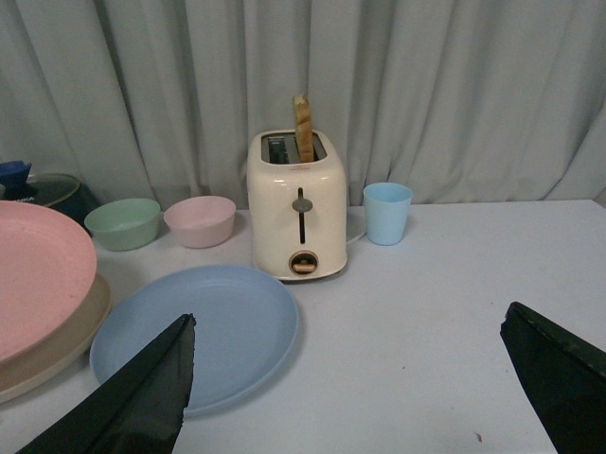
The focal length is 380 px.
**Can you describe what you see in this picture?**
A white table in front of a pale curtain holds a cream toaster with bread in it, a blue cup, green and pink bowls, several plates and a dark pot, with two dark gripper fingers in the foreground.

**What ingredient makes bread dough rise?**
Yeast

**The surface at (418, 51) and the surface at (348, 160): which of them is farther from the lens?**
The surface at (348, 160).

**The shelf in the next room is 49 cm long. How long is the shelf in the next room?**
49 cm

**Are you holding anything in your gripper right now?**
No, your gripper is open and isn't holding anything.

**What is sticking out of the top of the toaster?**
A slice of bread

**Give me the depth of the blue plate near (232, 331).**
Approximately 0.452 metres.

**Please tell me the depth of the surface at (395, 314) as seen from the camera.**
Approximately 0.477 metres.

